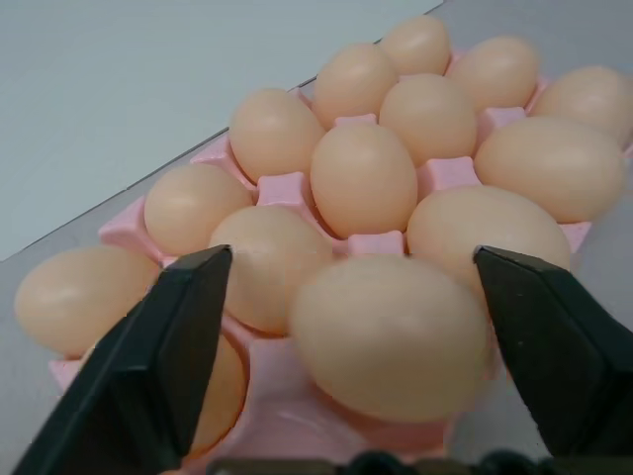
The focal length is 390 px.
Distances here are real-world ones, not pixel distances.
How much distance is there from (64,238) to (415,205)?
0.510 ft

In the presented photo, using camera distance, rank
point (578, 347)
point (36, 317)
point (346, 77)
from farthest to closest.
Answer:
point (346, 77) > point (36, 317) > point (578, 347)

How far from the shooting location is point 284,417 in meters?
0.103

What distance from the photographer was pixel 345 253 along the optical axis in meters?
0.129

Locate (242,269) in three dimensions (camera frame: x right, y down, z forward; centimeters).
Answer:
(-2.1, 0.9, 11.2)

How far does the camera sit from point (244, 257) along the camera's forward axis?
0.368ft

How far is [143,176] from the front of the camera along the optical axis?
19.9 centimetres

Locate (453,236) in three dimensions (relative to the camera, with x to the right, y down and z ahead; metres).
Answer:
(0.038, -0.001, 0.107)

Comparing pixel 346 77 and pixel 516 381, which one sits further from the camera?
pixel 346 77

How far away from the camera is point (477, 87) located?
0.168 meters

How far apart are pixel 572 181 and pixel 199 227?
0.120 m

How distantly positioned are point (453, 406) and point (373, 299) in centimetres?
3.1

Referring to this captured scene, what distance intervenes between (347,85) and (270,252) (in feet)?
0.297

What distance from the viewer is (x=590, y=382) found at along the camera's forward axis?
62mm

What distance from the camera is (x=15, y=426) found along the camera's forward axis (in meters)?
0.130

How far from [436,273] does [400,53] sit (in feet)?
0.450

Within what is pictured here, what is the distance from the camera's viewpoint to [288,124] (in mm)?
153

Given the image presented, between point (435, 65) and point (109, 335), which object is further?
point (435, 65)

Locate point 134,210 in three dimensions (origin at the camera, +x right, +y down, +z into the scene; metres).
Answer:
(-0.065, -0.010, 0.138)

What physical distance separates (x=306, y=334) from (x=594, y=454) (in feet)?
0.196

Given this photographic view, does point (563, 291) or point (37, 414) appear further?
point (37, 414)

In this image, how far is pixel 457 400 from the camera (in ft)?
0.292

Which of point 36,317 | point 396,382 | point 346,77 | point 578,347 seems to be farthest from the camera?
point 346,77
